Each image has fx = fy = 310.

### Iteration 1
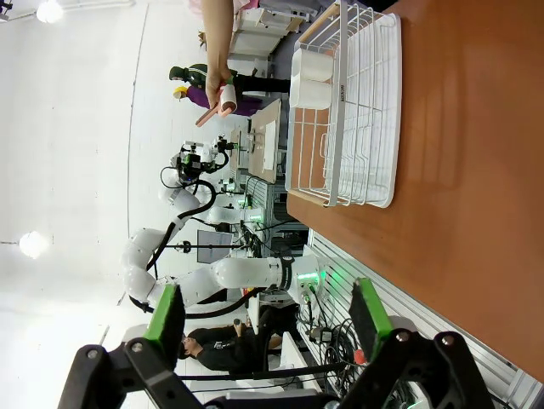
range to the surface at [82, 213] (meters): 3.349

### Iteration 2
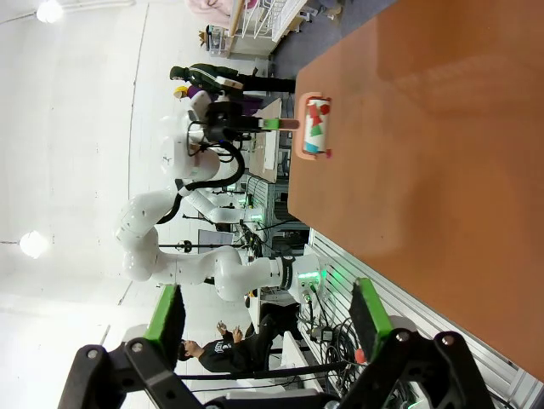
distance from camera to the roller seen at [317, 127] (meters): 0.597
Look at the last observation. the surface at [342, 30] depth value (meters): 2.273
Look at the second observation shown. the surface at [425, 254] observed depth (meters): 0.501
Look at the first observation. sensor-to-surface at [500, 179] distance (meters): 0.341
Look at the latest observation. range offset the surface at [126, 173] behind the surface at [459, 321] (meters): 3.047
